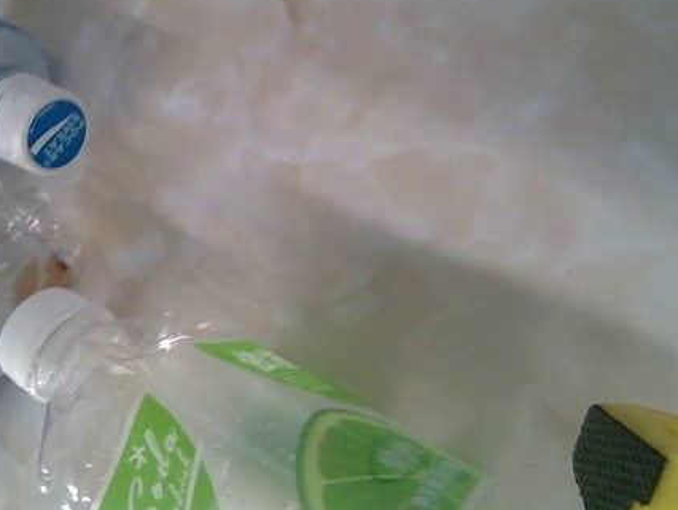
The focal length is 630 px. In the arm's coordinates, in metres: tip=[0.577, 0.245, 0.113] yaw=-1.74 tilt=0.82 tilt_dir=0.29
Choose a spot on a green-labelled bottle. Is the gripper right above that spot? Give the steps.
Green-labelled bottle: at (303, 480)
Where the gripper would land: (377, 412)
Offset right in the picture ≈ -0.011 m
Offset up in the picture ≈ -0.012 m
Picture right, in the arm's axes = (cos(yaw), sin(yaw)) = (cos(-1.74), sin(-1.74)) = (-0.168, -0.986)
Picture up, in the arm's axes = (-sin(yaw), cos(yaw)) = (0.986, -0.168)
Move = offset right · picture right + offset up · picture up = -0.011 · (-0.168, -0.986) + (-0.012) · (0.986, -0.168) = (-0.010, 0.013) m
Target = tip + move = (0.577, 0.245) + (-0.010, 0.013) = (0.567, 0.258) m
Length of the move = √((-0.010)² + 0.013²) = 0.016 m
Lined up (within 0.02 m)? 0.016 < 0.02, so yes
